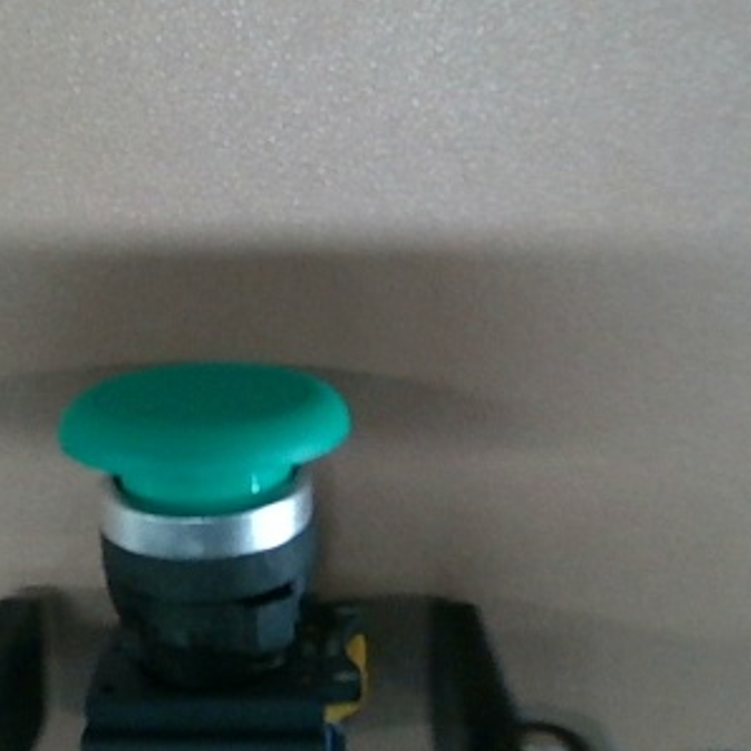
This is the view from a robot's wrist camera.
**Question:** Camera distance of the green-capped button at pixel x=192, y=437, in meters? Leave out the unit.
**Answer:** 0.125

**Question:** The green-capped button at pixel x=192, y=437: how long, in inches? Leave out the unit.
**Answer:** 1.5

